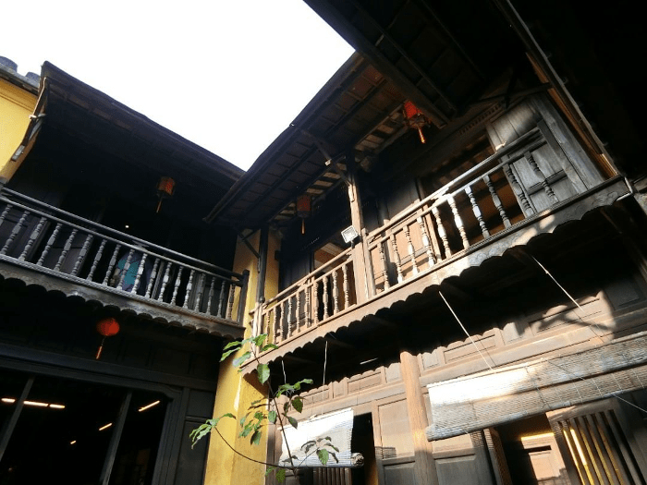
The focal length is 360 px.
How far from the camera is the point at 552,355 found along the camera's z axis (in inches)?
154

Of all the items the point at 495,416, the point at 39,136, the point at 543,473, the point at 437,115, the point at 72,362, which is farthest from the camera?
the point at 39,136

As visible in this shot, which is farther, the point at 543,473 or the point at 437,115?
the point at 437,115

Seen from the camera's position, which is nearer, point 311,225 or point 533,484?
point 533,484

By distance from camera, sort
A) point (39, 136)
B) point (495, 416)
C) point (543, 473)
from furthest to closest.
point (39, 136) → point (543, 473) → point (495, 416)

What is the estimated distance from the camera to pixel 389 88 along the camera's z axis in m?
5.86

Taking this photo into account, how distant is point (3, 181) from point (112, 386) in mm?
4047

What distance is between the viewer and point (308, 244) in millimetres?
8664

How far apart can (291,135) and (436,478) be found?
230 inches

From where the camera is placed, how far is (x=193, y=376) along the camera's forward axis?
7480 mm

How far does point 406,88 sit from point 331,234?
3979 millimetres

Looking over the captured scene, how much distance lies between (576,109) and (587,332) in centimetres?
239

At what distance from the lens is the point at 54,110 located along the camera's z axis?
738 centimetres

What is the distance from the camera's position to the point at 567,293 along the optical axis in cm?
389

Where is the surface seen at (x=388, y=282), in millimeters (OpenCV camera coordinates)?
(1006, 613, 5539)

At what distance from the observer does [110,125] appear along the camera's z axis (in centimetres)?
780

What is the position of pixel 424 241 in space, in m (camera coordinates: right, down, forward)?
(1.34, -0.01, 4.76)

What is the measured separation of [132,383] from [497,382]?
632cm

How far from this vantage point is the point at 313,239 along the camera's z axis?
8.57 metres

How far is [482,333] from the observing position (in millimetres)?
4598

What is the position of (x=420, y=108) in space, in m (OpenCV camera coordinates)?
(1.41, -1.96, 5.24)

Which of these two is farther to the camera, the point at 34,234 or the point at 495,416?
the point at 34,234

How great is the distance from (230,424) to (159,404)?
6.05 feet
